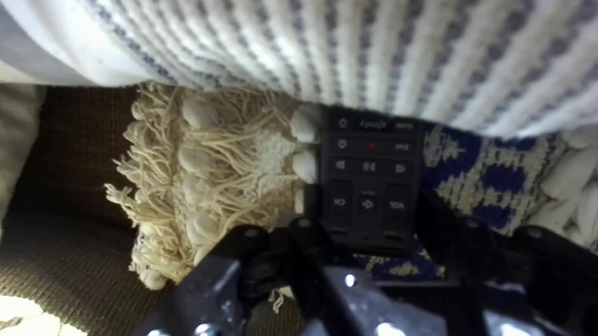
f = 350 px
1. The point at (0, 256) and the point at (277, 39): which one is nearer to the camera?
The point at (277, 39).
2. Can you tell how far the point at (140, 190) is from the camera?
202 millimeters.
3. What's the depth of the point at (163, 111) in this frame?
186 millimeters.
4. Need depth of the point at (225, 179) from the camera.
174 millimeters.
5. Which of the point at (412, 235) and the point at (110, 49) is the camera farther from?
The point at (412, 235).
